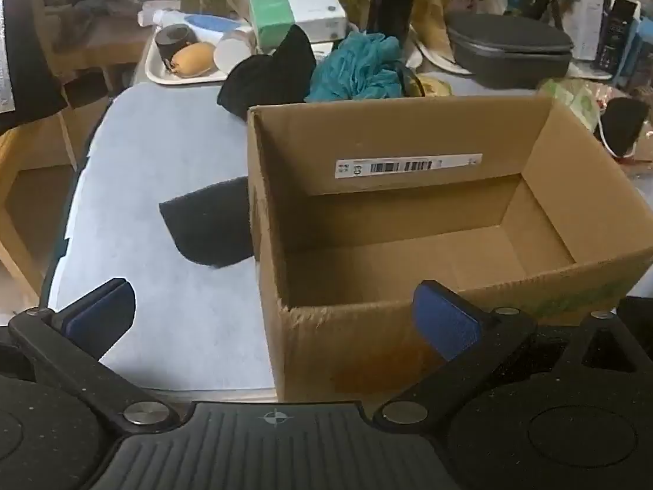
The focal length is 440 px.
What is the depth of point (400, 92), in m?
0.45
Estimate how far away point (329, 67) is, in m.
0.47
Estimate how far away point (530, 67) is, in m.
0.57
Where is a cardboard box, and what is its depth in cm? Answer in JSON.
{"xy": [495, 198], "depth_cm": 37.6}
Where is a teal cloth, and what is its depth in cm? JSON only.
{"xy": [358, 68], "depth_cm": 44.8}
